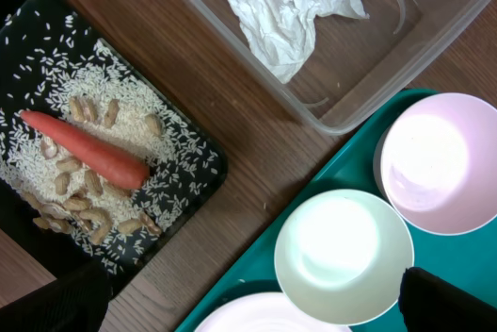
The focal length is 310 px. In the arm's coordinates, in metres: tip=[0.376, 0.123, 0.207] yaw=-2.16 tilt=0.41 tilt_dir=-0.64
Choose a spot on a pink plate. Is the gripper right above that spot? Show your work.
Pink plate: at (260, 316)
Spot straight below the gripper: (249, 193)
Gap right in the image: about 0.012 m
Gap up in the image: about -0.123 m
Image right, in the arm's axes = (cos(yaw), sin(yaw)) = (cos(-2.16), sin(-2.16)) = (-0.556, -0.831)
Image up, in the arm's axes = (-sin(yaw), cos(yaw)) = (0.831, -0.556)
Move = gap right * image right + gap up * image up = 0.012 * (-0.556, -0.831) + (-0.123) * (0.831, -0.556) = (-0.109, 0.058) m
Goal = tip + move = (0.376, 0.123) + (-0.109, 0.058) = (0.267, 0.181) m
Length of the move = sqrt((-0.109)^2 + 0.058^2) = 0.123 m
Lined up (within 0.02 m)? 0.123 >= 0.02, so no
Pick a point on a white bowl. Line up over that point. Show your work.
White bowl: at (344, 255)
Spot straight below the gripper: (249, 193)
Gap right in the image: about 0.092 m
Gap up in the image: about -0.057 m
Image right, in the arm's axes = (cos(yaw), sin(yaw)) = (cos(-2.16), sin(-2.16)) = (-0.556, -0.831)
Image up, in the arm's axes = (-sin(yaw), cos(yaw)) = (0.831, -0.556)
Move = gap right * image right + gap up * image up = 0.092 * (-0.556, -0.831) + (-0.057) * (0.831, -0.556) = (-0.099, -0.045) m
Goal = tip + move = (0.376, 0.123) + (-0.099, -0.045) = (0.277, 0.078) m
Length of the move = sqrt((-0.099)^2 + (-0.045)^2) = 0.109 m
Lined up already (within 0.02 m)? 0.109 >= 0.02, so no
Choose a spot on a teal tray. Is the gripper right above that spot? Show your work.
Teal tray: at (496, 260)
Spot straight below the gripper: (249, 193)
Gap right in the image: about 0.250 m
Gap up in the image: about -0.065 m
Image right, in the arm's axes = (cos(yaw), sin(yaw)) = (cos(-2.16), sin(-2.16)) = (-0.556, -0.831)
Image up, in the arm's axes = (-sin(yaw), cos(yaw)) = (0.831, -0.556)
Move = gap right * image right + gap up * image up = 0.250 * (-0.556, -0.831) + (-0.065) * (0.831, -0.556) = (-0.193, -0.172) m
Goal = tip + move = (0.376, 0.123) + (-0.193, -0.172) = (0.183, -0.049) m
Length of the move = sqrt((-0.193)^2 + (-0.172)^2) = 0.259 m
Lined up (within 0.02 m)? 0.259 >= 0.02, so no
